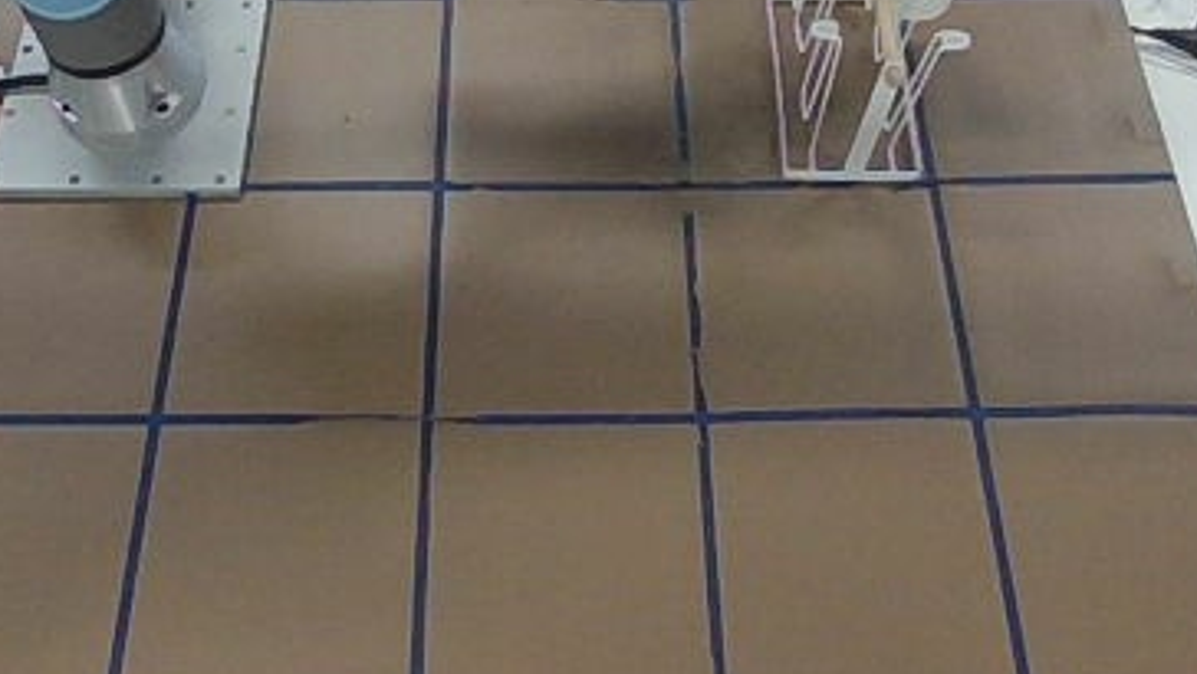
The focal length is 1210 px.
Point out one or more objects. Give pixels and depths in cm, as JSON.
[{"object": "white wire cup rack", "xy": [850, 80], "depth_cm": 123.0}]
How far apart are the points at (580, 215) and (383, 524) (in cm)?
34.6
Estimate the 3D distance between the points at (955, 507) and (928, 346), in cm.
14.7
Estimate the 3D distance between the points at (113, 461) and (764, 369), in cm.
57.2
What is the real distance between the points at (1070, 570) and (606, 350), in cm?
42.3
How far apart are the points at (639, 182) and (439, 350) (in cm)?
25.9
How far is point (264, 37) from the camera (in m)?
1.260
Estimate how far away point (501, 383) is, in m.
1.082
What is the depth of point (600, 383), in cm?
107.9
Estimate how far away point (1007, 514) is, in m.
1.014
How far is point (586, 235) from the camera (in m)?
1.153
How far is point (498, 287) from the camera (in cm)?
112.7
